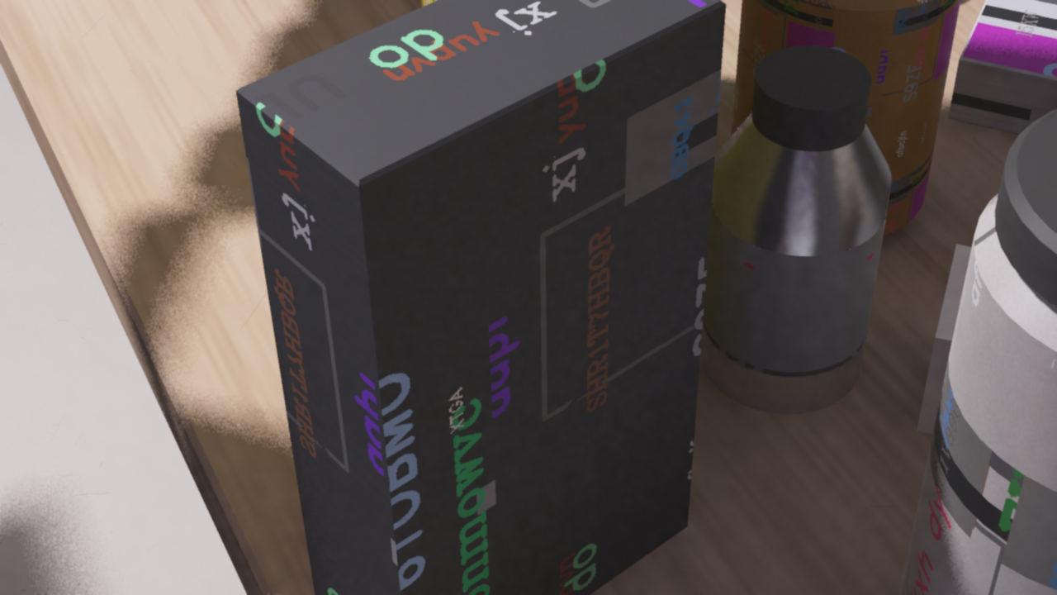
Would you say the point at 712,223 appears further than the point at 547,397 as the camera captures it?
Yes

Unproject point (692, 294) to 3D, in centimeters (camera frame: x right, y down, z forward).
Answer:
(3.8, -0.1, 39.0)

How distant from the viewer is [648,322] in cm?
38.4

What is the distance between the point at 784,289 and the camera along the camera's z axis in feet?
1.48

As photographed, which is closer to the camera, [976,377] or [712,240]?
[976,377]

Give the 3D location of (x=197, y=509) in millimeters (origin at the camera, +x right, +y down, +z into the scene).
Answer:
(-296, 190, 1490)

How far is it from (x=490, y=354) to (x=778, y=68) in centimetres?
13.5

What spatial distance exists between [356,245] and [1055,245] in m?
0.13

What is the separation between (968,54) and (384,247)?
0.33 metres

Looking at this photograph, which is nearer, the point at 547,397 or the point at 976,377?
the point at 976,377

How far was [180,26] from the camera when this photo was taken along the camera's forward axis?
64.3cm

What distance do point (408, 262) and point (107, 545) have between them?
3.990 ft

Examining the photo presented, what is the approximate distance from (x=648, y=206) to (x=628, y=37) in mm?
43

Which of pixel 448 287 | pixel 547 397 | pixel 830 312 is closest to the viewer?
pixel 448 287

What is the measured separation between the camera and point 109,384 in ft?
5.29

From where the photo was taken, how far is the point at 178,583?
1428mm

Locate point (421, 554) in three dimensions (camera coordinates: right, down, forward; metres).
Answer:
(-0.024, 0.057, 0.370)

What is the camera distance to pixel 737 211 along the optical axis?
0.44 metres

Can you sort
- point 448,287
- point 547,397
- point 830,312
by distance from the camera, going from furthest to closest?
1. point 830,312
2. point 547,397
3. point 448,287

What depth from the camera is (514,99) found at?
315 millimetres

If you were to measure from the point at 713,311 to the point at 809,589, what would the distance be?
0.281 feet

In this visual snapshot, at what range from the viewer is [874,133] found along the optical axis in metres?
0.50

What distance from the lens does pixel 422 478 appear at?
1.167ft
